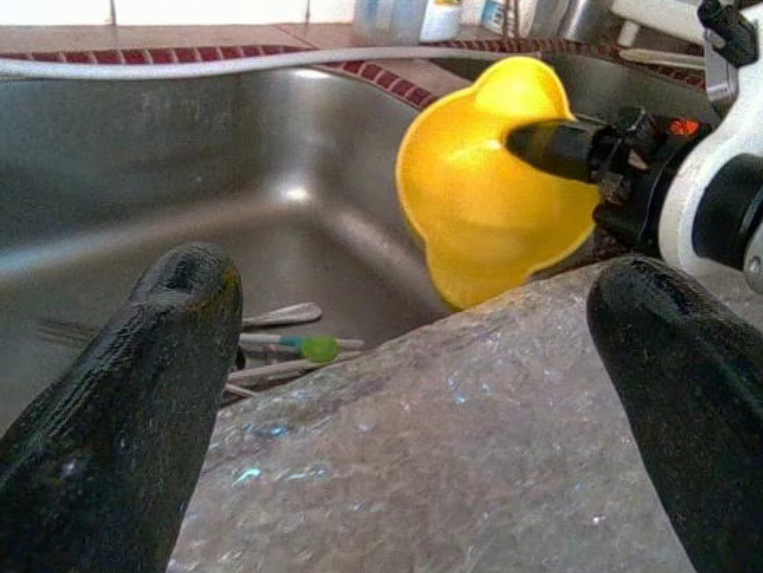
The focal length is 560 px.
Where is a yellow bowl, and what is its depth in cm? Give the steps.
Position in the image: (480, 197)
Endpoints: (456, 92), (536, 270)
Span in the image = √((536 - 456)² + (270 - 92)²) = 195 px
Actual span ≈ 10.8 cm
Depth = focal length × actual span / span in the image = 560 × 10.8 / 195 = 31.0 cm
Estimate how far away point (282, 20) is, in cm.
54.8
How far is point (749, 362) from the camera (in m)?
0.07
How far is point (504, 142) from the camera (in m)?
0.32
